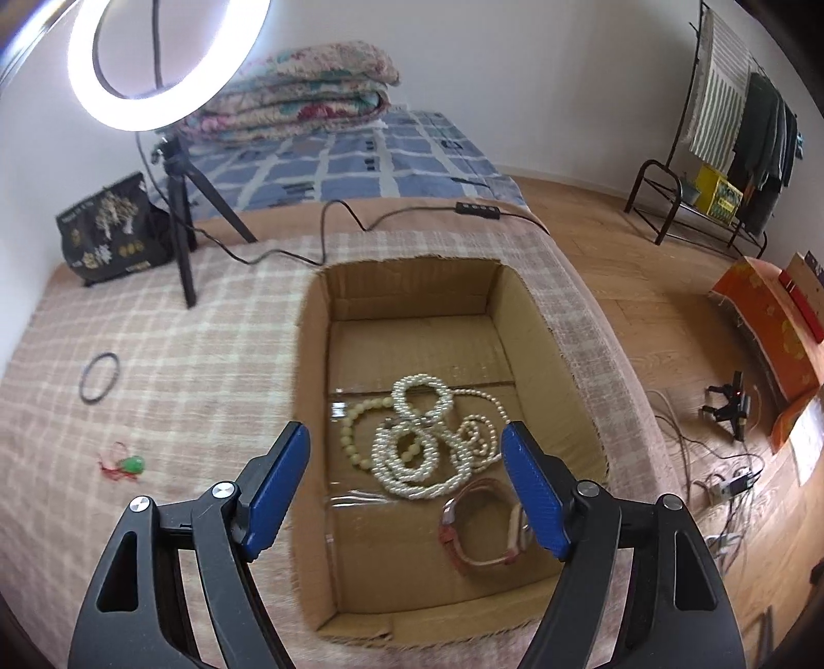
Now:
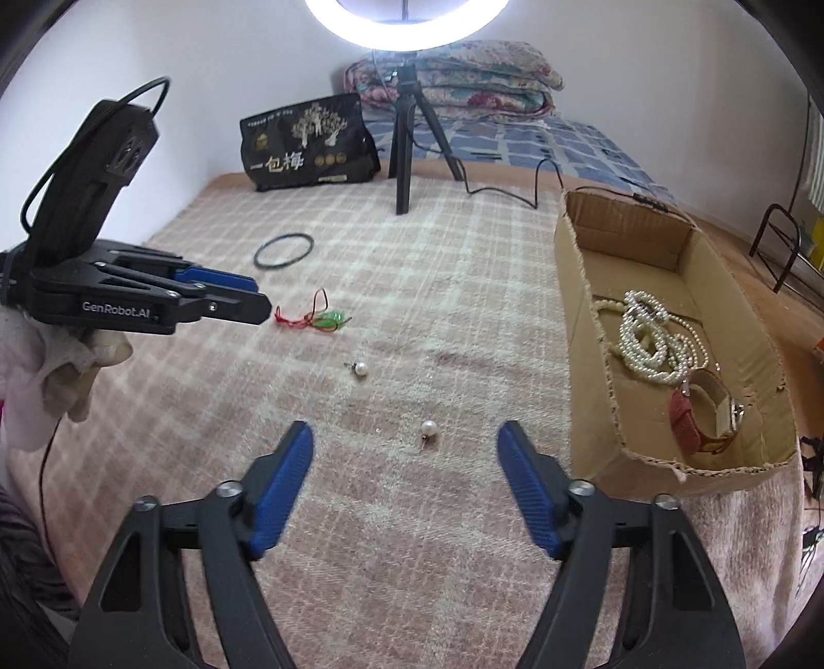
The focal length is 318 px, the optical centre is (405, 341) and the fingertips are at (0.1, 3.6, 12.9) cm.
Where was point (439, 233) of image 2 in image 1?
[212, 336]
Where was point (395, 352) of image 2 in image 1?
[180, 496]
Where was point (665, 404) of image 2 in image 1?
[434, 520]
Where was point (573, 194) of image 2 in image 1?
[331, 268]
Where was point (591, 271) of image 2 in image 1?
[360, 358]
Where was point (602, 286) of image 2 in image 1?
[370, 377]
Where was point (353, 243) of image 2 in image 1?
[145, 363]
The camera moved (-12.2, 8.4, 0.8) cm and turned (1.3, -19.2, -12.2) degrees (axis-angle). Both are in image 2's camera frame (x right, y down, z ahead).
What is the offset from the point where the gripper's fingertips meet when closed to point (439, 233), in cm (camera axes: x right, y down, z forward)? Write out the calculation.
In image 1: (212, 336)
Lens distortion: too large to triangulate
Depth ≈ 31.8 cm
Right of the camera ≈ 3.5 cm
Down from the camera ≈ -11.4 cm
From the fingertips = (right, down, depth) - fingertips = (3.5, -11.4, 31.8) - (0.1, 3.6, 12.9) = (3.4, -15.0, 18.9) cm
Between the fingers? no
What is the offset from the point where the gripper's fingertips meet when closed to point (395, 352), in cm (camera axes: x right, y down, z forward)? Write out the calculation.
In image 1: (180, 496)
Lens distortion: too large to triangulate
Depth ≈ 21.7 cm
Right of the camera = (x - centre x) * depth / focal length = (395 - 405) * 21.7 / 318 = -0.7 cm
Down from the camera = (y - centre y) * depth / focal length = (352 - 341) * 21.7 / 318 = 0.8 cm
From the fingertips = (right, down, depth) - fingertips = (-0.7, 0.8, 21.7) - (0.1, 3.6, 12.9) = (-0.8, -2.8, 8.8) cm
Between the fingers? no
